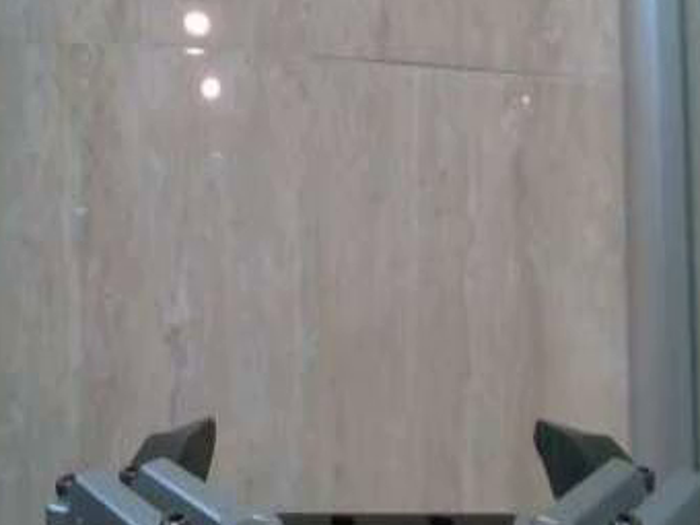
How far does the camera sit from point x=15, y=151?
46.9 centimetres
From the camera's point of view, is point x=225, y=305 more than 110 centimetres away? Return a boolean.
false
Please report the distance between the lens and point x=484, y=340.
51.9 centimetres
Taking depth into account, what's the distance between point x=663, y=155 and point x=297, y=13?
29.7 centimetres
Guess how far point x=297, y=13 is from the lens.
50.8 centimetres
